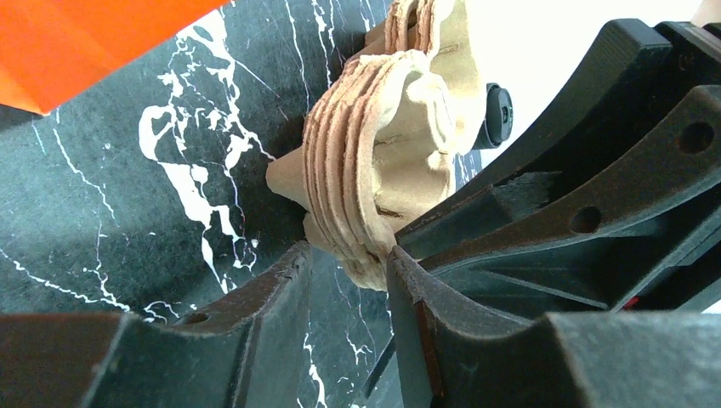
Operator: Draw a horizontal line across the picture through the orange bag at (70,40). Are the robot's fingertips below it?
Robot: Yes.
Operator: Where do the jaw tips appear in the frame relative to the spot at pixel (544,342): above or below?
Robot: The jaw tips appear above the spot at pixel (544,342) in the frame.
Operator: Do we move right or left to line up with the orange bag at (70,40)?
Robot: It's left for the orange bag.
